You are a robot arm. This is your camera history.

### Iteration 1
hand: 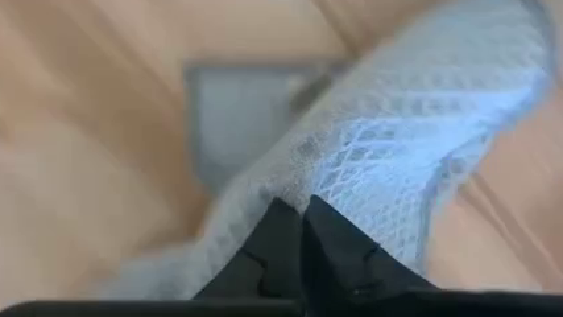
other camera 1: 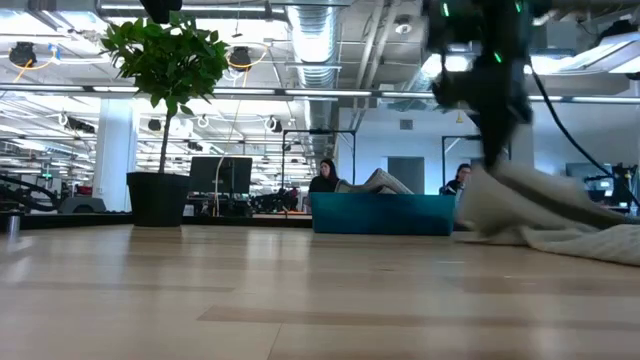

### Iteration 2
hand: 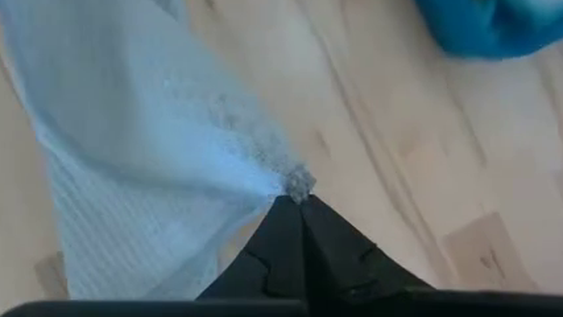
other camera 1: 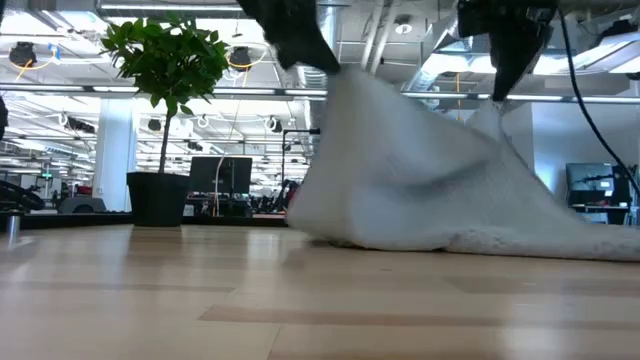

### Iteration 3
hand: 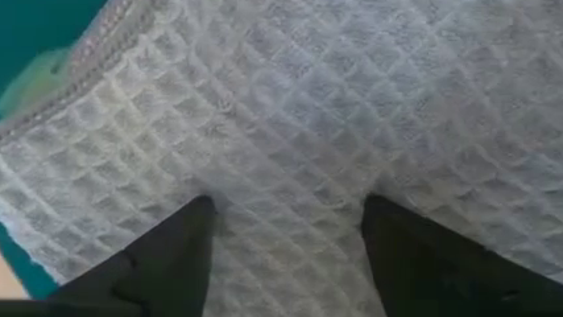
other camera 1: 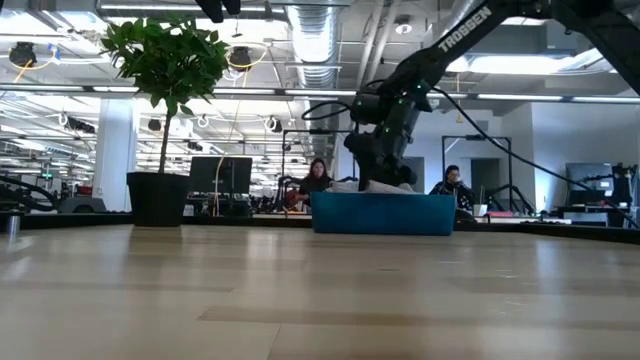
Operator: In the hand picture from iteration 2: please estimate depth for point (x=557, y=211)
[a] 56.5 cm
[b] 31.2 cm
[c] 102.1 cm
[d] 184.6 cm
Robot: [b] 31.2 cm
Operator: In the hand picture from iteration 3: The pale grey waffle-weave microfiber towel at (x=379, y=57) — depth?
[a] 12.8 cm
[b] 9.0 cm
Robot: [b] 9.0 cm
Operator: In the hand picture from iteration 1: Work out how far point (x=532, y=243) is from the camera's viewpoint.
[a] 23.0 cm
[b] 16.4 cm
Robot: [a] 23.0 cm
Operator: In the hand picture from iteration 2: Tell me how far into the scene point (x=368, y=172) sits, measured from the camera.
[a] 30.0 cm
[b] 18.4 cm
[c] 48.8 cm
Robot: [a] 30.0 cm
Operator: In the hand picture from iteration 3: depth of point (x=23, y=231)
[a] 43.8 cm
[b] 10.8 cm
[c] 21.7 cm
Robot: [b] 10.8 cm
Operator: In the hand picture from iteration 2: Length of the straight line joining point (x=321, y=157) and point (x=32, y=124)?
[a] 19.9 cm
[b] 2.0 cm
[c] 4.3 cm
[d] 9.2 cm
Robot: [a] 19.9 cm
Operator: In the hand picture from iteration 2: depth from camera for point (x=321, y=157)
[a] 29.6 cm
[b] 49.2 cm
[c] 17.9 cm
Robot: [a] 29.6 cm
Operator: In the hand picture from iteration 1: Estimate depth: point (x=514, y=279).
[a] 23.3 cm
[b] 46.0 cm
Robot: [a] 23.3 cm
